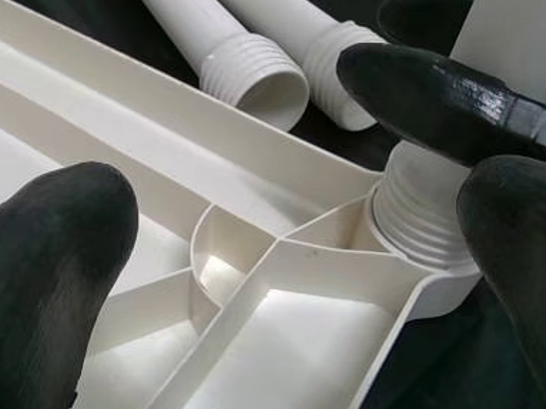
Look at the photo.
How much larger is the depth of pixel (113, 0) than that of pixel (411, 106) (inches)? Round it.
7
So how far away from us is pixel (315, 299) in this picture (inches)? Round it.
8
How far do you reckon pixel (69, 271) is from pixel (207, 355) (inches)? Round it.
5
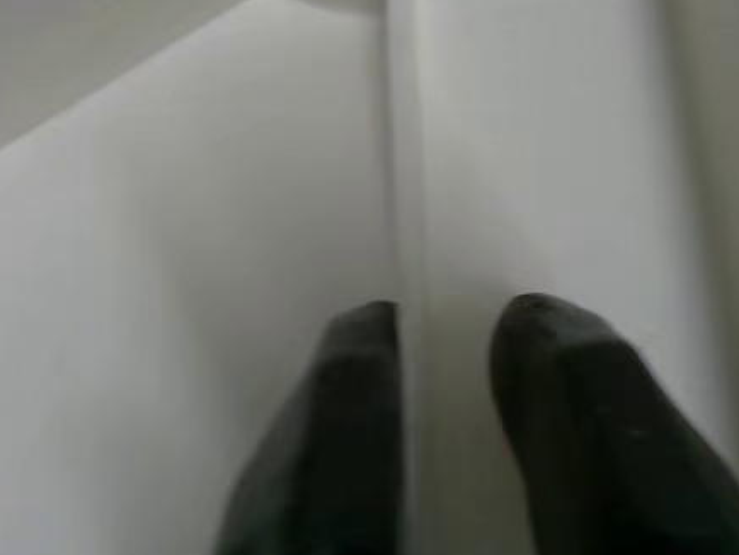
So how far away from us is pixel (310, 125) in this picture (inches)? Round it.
5
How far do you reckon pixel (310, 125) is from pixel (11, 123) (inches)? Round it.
3
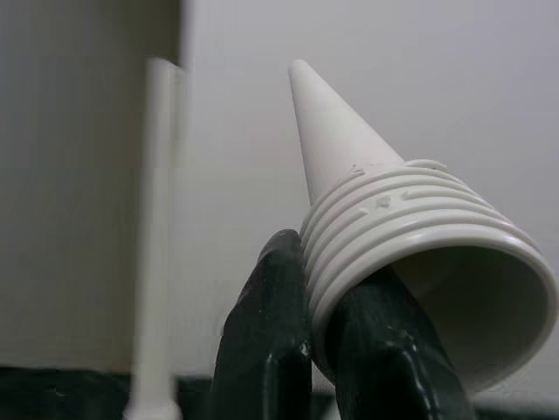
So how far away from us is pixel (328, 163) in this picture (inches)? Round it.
4
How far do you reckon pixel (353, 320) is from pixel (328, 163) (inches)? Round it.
2
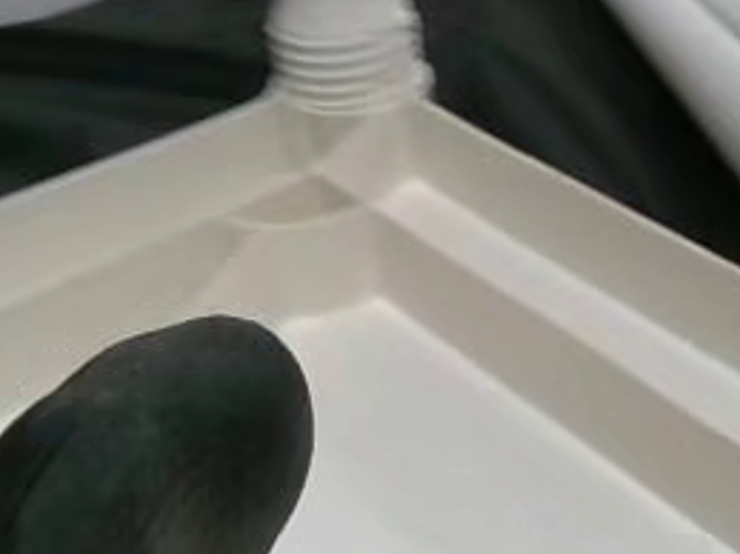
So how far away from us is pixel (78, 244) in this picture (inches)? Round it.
13
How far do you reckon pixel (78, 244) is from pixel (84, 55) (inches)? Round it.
7
